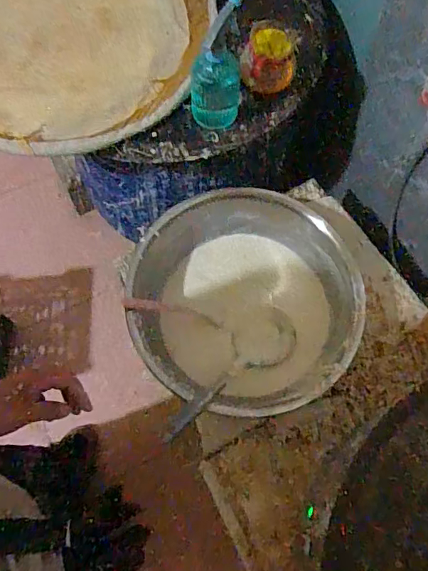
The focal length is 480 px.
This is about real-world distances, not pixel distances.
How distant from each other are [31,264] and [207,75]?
41.06 inches

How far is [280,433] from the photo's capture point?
86.0cm

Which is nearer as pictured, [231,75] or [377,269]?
[231,75]

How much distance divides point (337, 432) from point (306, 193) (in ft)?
1.610

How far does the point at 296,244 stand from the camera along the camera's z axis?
0.924m

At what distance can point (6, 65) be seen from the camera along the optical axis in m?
0.832

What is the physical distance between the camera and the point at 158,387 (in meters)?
1.432

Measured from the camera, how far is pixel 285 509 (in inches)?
31.48

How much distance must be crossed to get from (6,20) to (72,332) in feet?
2.971

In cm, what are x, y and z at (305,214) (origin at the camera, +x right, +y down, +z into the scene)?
(16.8, -13.2, 88.1)

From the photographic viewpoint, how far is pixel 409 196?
1.055 metres

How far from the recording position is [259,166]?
1016mm

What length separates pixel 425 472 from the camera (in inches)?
32.01

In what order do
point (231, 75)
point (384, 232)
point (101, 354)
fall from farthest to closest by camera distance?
1. point (101, 354)
2. point (384, 232)
3. point (231, 75)

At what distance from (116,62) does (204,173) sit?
0.268 m

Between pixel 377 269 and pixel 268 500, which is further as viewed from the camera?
pixel 377 269

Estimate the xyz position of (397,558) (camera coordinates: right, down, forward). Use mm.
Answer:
(261, 383, 739)

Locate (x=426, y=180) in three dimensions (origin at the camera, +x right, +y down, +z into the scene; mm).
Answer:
(444, -219, 993)

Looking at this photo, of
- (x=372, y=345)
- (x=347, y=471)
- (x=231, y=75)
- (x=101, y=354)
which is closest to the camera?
(x=231, y=75)

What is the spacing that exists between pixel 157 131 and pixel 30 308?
0.919m

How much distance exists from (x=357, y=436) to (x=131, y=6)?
89.0cm

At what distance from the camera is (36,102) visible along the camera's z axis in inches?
31.51

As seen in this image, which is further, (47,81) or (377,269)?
(377,269)
